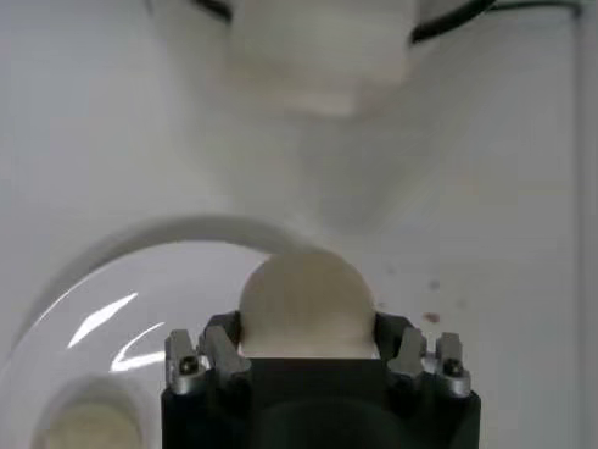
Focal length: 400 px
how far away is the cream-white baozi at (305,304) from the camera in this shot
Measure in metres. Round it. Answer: about 0.22 metres
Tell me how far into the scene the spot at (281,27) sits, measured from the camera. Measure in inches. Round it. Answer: about 7 inches
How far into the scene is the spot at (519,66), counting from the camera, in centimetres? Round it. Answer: about 41 centimetres
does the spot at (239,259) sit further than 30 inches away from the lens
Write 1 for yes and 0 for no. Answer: 0
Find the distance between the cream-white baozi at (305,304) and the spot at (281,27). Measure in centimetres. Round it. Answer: about 14 centimetres
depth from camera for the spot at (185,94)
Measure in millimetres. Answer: about 358 millimetres
